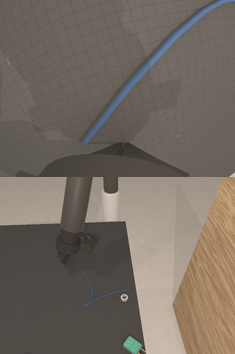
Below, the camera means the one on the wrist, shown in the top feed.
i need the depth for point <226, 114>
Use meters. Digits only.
0.123
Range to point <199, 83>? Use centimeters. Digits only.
10.1
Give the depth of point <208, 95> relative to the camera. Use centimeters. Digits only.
10.7
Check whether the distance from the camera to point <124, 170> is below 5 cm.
yes
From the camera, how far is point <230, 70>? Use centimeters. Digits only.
10.1
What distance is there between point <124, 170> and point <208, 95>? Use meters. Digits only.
0.111
